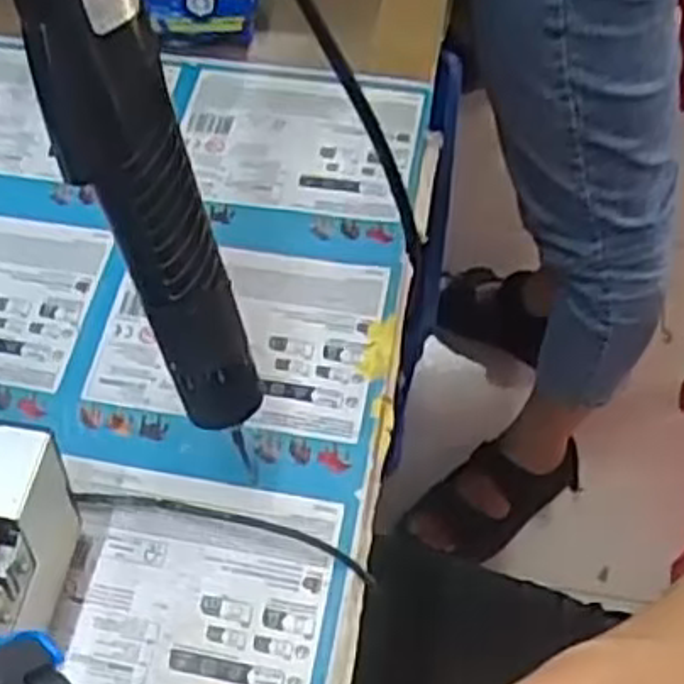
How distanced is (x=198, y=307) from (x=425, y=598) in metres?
0.35

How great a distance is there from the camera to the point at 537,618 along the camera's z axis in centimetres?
66.0

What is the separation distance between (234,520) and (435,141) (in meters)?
0.26

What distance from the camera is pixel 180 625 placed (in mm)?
402

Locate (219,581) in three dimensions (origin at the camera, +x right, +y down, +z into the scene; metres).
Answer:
(-0.052, 0.101, 0.416)

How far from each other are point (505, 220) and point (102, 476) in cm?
131.0

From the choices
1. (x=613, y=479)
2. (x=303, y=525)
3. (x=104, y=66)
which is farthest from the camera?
(x=613, y=479)

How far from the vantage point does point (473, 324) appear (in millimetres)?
1490

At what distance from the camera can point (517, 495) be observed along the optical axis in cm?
126.1

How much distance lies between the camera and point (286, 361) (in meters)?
0.49

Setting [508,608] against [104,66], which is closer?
[104,66]

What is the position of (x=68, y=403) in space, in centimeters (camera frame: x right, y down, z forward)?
(-13.1, 2.9, 47.2)

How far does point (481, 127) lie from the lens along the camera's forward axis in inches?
62.07

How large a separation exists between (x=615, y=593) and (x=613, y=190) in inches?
21.48

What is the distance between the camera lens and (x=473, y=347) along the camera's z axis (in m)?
1.50

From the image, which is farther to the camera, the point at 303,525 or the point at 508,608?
the point at 508,608

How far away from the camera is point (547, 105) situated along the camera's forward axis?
867mm

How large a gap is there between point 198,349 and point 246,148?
0.23 metres

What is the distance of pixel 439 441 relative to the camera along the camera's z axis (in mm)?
1415

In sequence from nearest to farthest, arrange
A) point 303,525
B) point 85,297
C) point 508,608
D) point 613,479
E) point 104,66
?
point 104,66
point 303,525
point 85,297
point 508,608
point 613,479

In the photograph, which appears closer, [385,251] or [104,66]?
[104,66]

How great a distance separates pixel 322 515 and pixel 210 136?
0.26 meters

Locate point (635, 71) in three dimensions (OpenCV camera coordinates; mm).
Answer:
(213, -196, 827)
